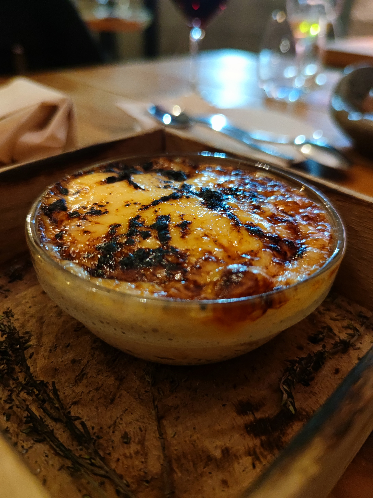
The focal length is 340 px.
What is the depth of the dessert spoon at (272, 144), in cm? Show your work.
Edges: (155, 105), (347, 170)
Real size across the view ≈ 19.3 cm
Size in the image = sqrt((347 - 155)^2 + (170 - 105)^2) = 203 px
Depth = focal length * real size / size in the image = 340 * 19.3 / 203 = 32.3 cm
